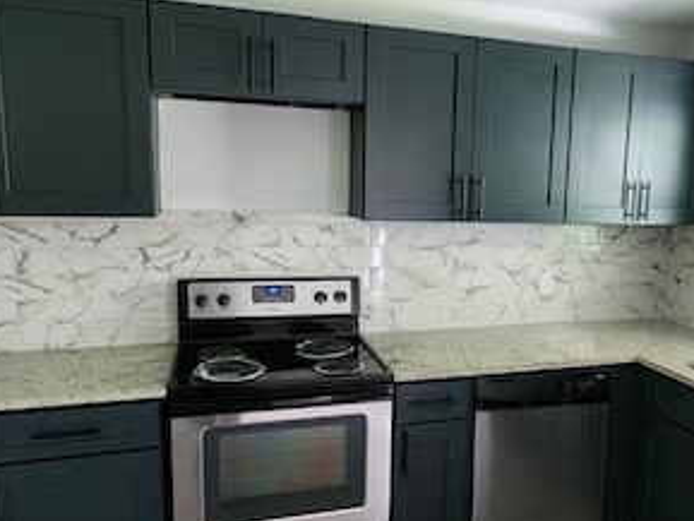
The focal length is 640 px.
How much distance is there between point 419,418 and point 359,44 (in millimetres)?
1500

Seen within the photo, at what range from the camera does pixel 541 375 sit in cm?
252

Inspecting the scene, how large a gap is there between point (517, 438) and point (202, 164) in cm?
174

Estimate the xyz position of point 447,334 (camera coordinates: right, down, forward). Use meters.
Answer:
(0.51, 0.36, 3.02)

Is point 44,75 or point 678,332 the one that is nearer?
point 44,75

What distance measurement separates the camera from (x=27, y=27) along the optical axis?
7.86 feet

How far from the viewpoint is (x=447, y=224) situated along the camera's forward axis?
303 cm

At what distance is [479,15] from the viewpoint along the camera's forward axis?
296 cm

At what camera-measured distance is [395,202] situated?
269 centimetres

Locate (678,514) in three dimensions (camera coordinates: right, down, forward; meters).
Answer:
(1.36, 1.04, 2.37)

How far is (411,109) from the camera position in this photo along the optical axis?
2.66 m

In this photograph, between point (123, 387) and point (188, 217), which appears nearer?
point (123, 387)

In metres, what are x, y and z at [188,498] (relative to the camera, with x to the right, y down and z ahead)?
(-0.52, 0.83, 2.28)

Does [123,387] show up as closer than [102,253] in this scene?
Yes

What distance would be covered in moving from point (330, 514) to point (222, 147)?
61.3 inches

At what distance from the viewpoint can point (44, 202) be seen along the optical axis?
2462mm

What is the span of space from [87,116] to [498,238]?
1.83 meters

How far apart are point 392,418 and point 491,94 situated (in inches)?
56.2

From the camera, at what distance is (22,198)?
2451mm

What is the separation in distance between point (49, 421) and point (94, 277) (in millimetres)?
705

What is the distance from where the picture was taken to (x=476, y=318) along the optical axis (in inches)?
123
